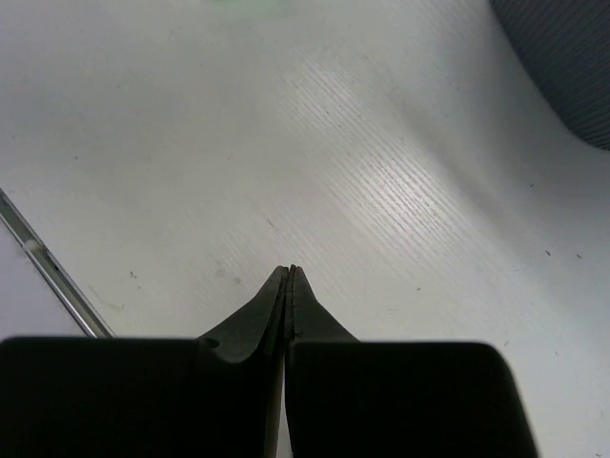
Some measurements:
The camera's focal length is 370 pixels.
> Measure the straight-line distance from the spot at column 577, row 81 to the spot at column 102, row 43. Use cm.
~35.6 cm
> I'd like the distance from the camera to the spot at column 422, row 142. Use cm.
Close to 28.1 cm.
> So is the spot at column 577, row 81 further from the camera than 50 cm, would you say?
No.
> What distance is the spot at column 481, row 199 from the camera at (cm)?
Roughly 27.6 cm from the viewpoint.
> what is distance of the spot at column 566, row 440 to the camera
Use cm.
The spot at column 566, row 440 sits about 26.6 cm away.
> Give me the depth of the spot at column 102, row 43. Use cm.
30.7 cm, roughly.
